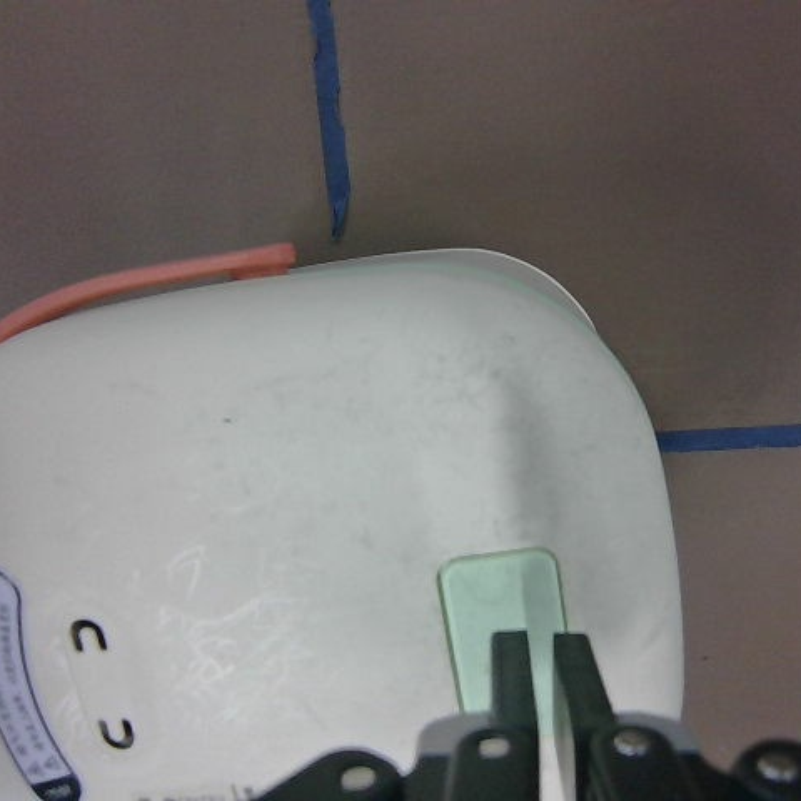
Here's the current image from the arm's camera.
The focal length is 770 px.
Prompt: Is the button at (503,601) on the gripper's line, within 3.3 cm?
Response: yes

